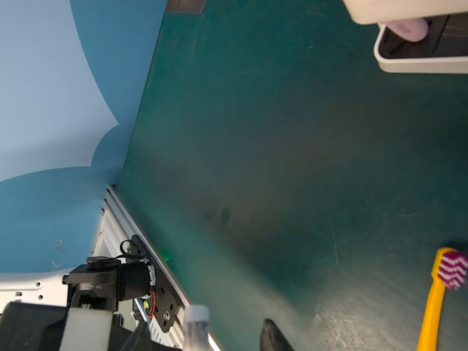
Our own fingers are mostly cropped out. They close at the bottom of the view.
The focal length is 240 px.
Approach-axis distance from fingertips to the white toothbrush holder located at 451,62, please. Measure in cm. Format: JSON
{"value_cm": 14.3}
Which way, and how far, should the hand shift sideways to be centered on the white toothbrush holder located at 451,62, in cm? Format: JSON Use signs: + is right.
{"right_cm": 18.7}
